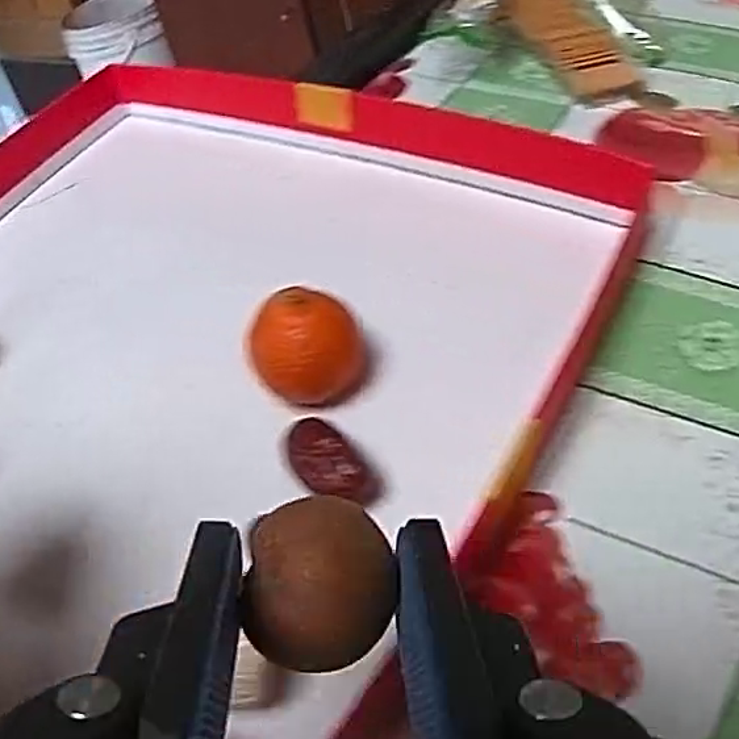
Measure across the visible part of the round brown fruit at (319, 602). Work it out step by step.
Real size ≈ 2.8 cm
Endpoints: (317, 674), (324, 495)
Size in pixels = √((324 − 317)² + (674 − 495)²) = 179 px
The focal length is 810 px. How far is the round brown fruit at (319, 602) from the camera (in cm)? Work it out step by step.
Distance = focal length × real size ÷ size in pixels = 810 × 2.8 ÷ 179 = 12.7 cm
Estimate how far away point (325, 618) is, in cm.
11.5
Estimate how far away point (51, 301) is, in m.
0.29
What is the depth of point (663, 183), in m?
0.28
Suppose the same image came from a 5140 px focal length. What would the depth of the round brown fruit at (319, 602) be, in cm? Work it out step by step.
Distance = focal length × real size ÷ size in pixels = 5140 × 2.8 ÷ 179 = 80.4 cm
